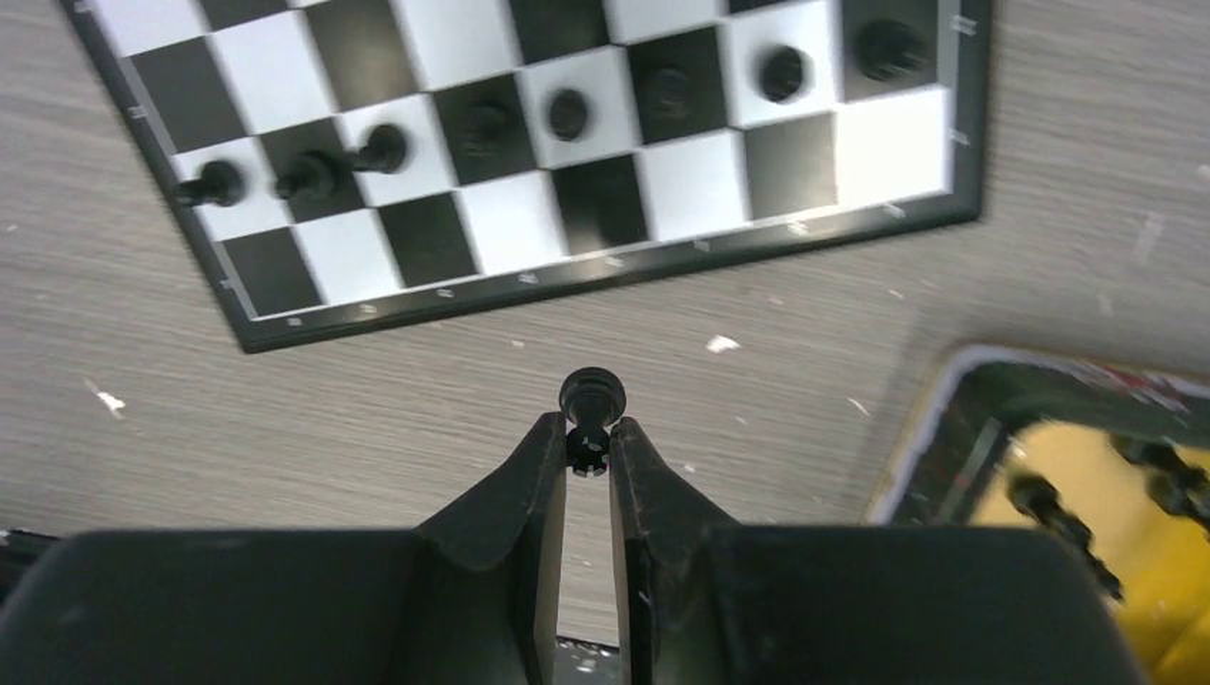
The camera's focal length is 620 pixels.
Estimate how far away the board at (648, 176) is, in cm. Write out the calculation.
Physical span ~ 28.1 cm
Edges: (153, 176), (982, 176)
Span in pixels = 982 - 153 = 829 px
Depth = focal length * physical span / span in pixels = 620 * 28.1 / 829 = 21.0 cm
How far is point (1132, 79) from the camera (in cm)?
19.5
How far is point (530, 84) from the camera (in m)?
0.193
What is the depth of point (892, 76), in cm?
18.4
